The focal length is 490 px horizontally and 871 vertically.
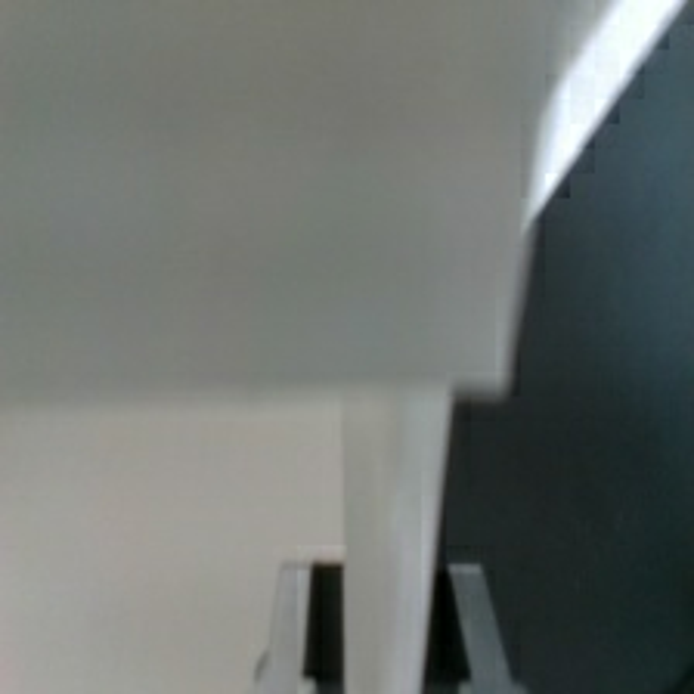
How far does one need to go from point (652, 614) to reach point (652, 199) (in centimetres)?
17.9

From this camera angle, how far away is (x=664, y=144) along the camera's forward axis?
0.245 m

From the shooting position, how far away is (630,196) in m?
0.249

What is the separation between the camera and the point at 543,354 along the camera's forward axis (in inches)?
10.27

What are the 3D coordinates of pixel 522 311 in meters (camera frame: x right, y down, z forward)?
(0.084, -0.008, 0.241)

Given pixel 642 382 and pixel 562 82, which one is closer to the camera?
pixel 562 82

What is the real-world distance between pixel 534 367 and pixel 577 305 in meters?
0.028

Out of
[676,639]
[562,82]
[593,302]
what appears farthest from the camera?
[676,639]

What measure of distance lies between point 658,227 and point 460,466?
12.5 centimetres

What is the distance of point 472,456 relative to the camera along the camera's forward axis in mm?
266

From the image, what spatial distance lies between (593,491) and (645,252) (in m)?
0.086

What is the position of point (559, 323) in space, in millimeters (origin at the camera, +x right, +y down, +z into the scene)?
(109, -5, 258)

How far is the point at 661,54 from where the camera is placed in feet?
0.761

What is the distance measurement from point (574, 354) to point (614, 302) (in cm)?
2.6

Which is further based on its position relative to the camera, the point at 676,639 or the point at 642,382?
the point at 676,639

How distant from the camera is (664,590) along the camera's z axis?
0.335m

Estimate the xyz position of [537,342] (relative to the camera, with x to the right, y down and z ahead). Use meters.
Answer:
(0.098, 0.000, 0.258)

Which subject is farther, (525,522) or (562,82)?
(525,522)

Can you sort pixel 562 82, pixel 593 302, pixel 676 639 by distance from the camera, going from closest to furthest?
pixel 562 82 < pixel 593 302 < pixel 676 639

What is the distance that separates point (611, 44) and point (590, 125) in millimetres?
19

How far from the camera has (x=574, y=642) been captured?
326mm

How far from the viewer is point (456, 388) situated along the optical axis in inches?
7.82

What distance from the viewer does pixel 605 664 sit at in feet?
1.115
